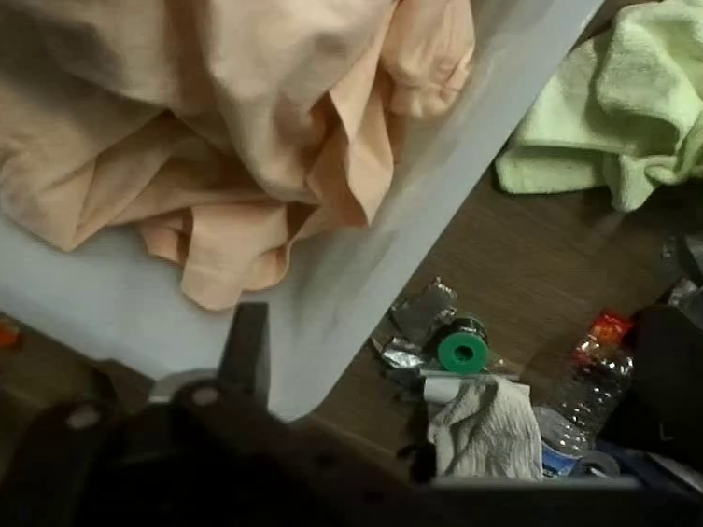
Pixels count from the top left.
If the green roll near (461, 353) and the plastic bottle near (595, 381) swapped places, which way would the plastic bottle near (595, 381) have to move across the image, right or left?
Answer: left
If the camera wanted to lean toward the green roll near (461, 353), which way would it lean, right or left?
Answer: right
